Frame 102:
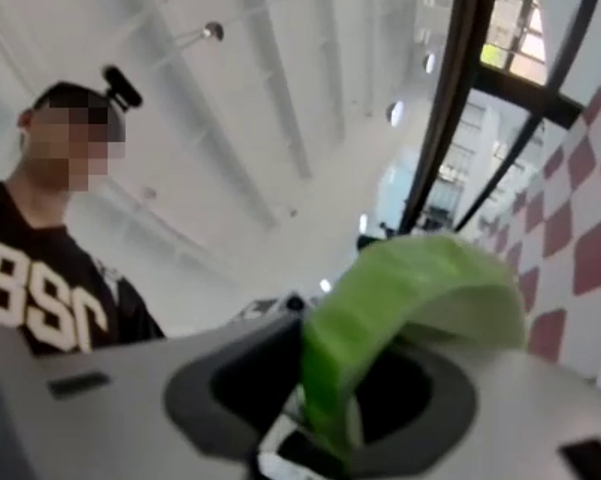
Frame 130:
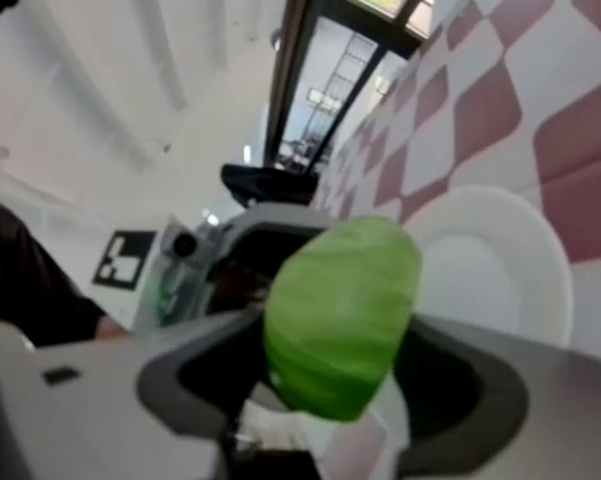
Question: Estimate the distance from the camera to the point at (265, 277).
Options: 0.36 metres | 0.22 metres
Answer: 0.22 metres

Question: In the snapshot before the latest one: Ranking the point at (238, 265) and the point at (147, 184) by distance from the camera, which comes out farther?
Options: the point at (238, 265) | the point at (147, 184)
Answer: the point at (238, 265)

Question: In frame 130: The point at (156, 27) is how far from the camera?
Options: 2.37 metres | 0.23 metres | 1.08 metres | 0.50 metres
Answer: 2.37 metres

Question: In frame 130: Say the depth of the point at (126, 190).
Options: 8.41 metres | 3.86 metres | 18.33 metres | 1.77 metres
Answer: 3.86 metres

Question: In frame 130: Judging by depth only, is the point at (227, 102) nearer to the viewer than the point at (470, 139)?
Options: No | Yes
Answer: No

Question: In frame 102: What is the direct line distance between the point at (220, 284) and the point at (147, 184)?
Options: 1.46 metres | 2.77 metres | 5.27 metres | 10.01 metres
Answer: 2.77 metres

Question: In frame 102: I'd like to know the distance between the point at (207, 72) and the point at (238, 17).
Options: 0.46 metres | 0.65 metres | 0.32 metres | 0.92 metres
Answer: 0.92 metres

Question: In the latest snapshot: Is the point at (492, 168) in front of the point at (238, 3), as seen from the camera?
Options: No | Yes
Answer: Yes

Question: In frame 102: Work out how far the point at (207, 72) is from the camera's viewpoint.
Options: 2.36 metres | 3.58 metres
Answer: 2.36 metres

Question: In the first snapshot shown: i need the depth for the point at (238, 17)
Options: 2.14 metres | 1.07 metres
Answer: 2.14 metres

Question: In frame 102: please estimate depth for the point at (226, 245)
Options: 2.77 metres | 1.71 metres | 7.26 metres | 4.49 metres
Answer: 4.49 metres

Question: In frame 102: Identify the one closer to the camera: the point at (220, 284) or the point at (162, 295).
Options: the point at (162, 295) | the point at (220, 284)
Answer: the point at (162, 295)

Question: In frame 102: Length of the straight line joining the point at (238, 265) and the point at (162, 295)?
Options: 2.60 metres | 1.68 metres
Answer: 1.68 metres

